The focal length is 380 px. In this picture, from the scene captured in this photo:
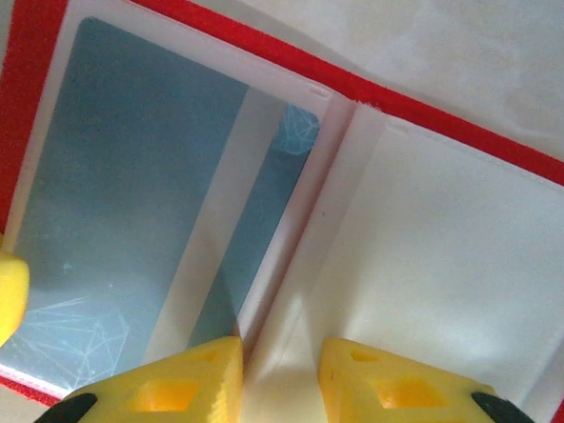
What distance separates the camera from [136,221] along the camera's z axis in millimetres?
92

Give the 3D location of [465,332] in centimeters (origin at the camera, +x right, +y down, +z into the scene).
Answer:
(4.4, 2.9, 8.8)

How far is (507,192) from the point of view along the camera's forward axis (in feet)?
0.279

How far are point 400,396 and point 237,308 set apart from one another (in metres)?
0.042

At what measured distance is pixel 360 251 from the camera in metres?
0.085

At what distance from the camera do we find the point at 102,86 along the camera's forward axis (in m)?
0.088

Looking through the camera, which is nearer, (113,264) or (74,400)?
(74,400)

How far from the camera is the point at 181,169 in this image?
89 millimetres

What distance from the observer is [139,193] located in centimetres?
9.1

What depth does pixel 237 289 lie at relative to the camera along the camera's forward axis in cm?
9.2

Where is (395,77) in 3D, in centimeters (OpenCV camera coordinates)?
(2.6, -3.1, 8.5)

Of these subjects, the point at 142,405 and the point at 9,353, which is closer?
the point at 142,405

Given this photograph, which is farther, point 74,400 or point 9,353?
point 9,353

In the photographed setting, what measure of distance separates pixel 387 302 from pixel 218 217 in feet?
0.146

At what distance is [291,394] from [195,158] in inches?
2.47

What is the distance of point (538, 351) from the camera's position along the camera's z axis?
8.8 centimetres

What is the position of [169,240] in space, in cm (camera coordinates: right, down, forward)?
(-2.8, 0.7, 9.2)

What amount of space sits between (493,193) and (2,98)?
0.390ft

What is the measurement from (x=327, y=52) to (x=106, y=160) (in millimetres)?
58

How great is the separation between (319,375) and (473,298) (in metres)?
0.041

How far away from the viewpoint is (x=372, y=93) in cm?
8.5
